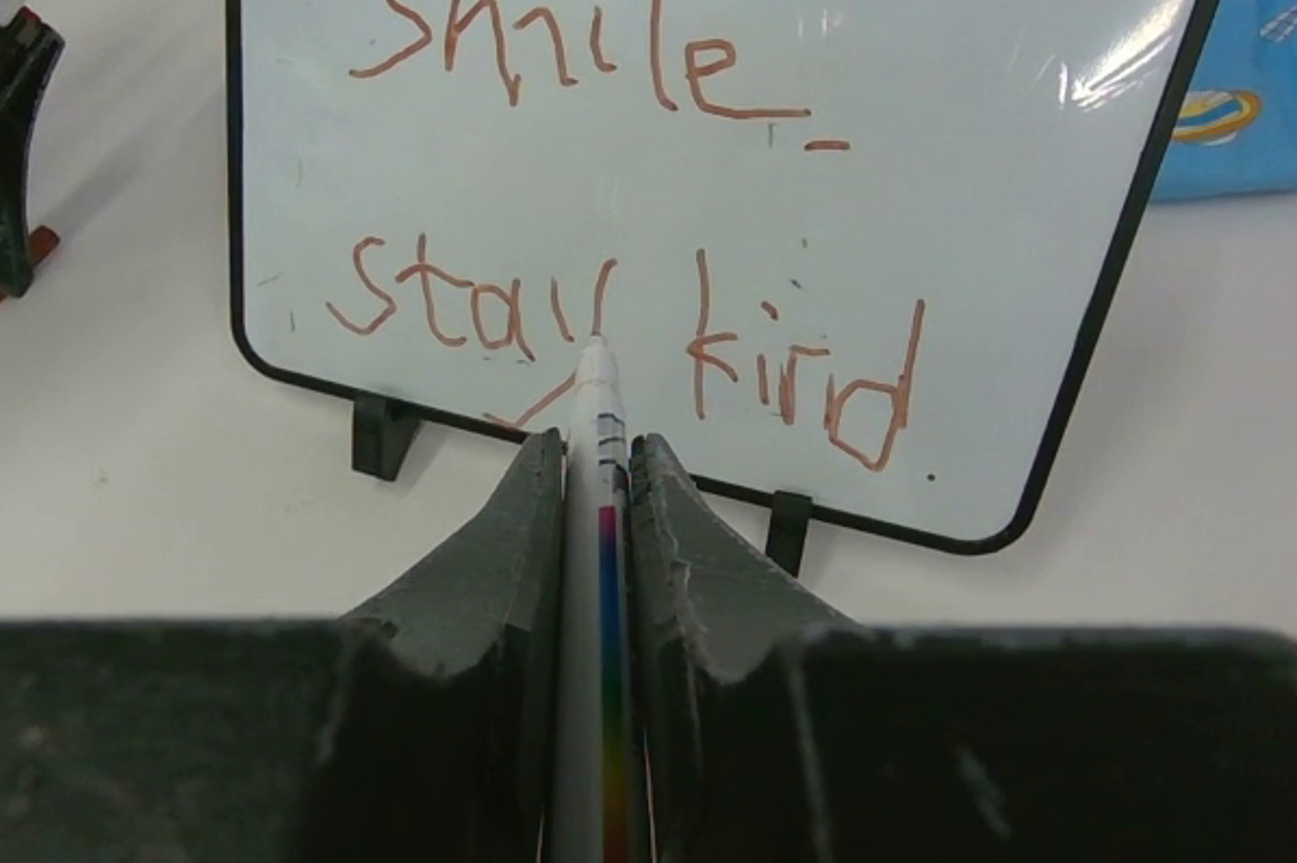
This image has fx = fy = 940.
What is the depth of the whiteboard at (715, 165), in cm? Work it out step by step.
Real size ≈ 29.2 cm
Edge pixels: (233, 106), (1137, 218)
Size in the image = √((1137 - 233)² + (218 - 106)²) = 911 px
Depth = focal length × real size / size in the image = 940 × 29.2 / 911 = 30.1 cm
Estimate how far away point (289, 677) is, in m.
0.034
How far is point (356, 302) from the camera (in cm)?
34.0
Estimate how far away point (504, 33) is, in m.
0.293
